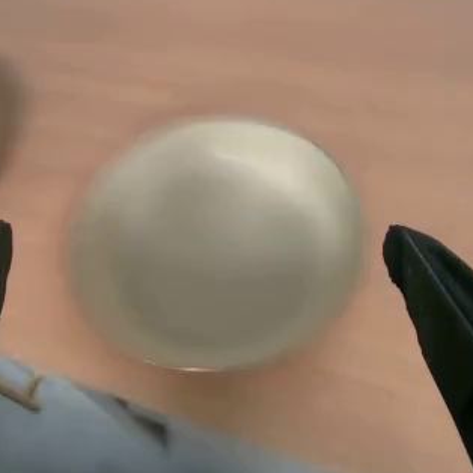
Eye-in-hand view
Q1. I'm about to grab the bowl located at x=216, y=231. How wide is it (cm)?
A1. 14.7

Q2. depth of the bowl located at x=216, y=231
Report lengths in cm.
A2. 25.1

